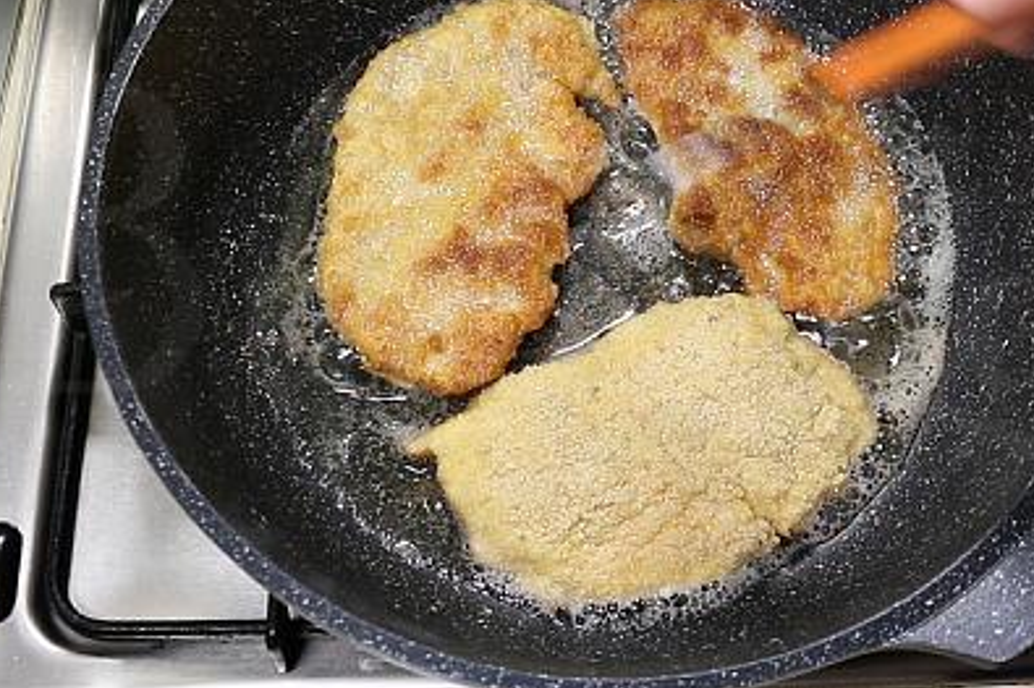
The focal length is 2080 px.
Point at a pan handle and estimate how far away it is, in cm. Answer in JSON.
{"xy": [1027, 579], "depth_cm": 55.5}
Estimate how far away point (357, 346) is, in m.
0.625
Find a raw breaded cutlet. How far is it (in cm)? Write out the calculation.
Location: (650, 451)
Edge pixels: (456, 508), (859, 388)
Size in the image = sqrt((859 - 456)**2 + (508 - 388)**2) = 420 px
Actual size ~ 12.2 cm
Depth = focal length * actual size / size in the image = 2080 * 12.2 / 420 = 60.4 cm
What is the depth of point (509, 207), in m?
0.639
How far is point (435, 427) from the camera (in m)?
0.619
